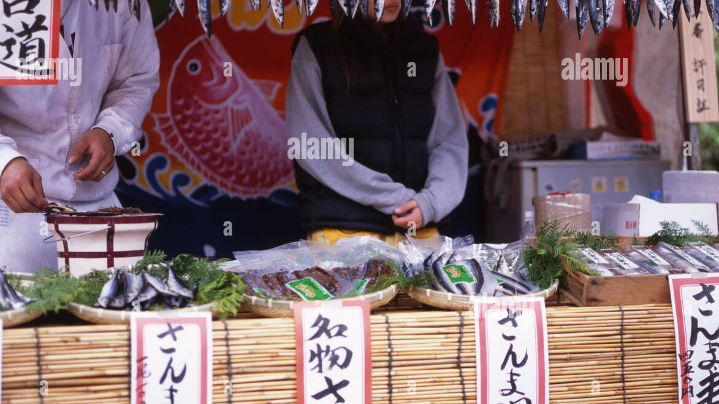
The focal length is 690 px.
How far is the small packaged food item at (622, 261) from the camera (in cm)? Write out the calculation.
Edges: (601, 253), (649, 273)
Actual size: about 19.2 cm
Apparent size = sqrt((649 - 601)^2 + (273 - 253)^2) = 52 px
Depth = focal length * actual size / apparent size = 690 * 19.2 / 52 = 254.8 cm
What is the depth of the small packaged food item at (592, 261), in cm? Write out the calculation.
Edges: (576, 248), (613, 275)
Actual size: about 17.1 cm
Apparent size = sqrt((613 - 576)^2 + (275 - 248)^2) = 46 px
Depth = focal length * actual size / apparent size = 690 * 17.1 / 46 = 256.5 cm
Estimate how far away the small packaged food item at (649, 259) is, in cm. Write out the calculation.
Edges: (623, 251), (681, 271)
Actual size: about 23.3 cm
Apparent size = sqrt((681 - 623)^2 + (271 - 251)^2) = 61 px
Depth = focal length * actual size / apparent size = 690 * 23.3 / 61 = 263.6 cm
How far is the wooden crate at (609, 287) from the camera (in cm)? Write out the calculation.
Edges: (560, 287), (669, 292)
Actual size: about 38.3 cm
Apparent size = sqrt((669 - 560)^2 + (292 - 287)^2) = 109 px
Depth = focal length * actual size / apparent size = 690 * 38.3 / 109 = 242.4 cm
